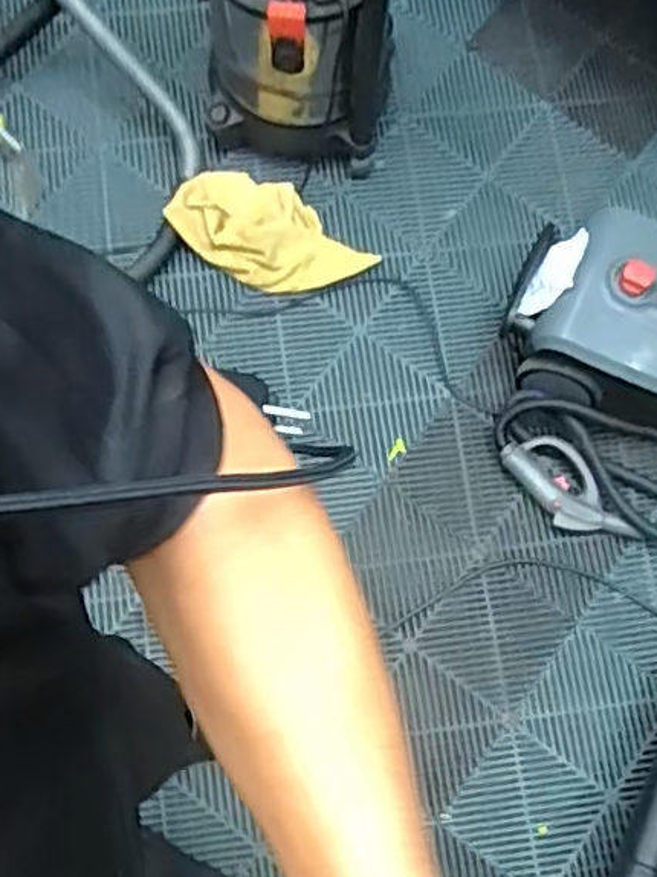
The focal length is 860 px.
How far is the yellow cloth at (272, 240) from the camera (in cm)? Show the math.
Edge pixels: (196, 175), (332, 286)
True size ~ 31.6 cm
Size in pixels = sqrt((332 - 196)**2 + (286 - 175)**2) = 176 px
Distance from the camera = focal length * true size / size in pixels = 860 * 31.6 / 176 = 154.4 cm
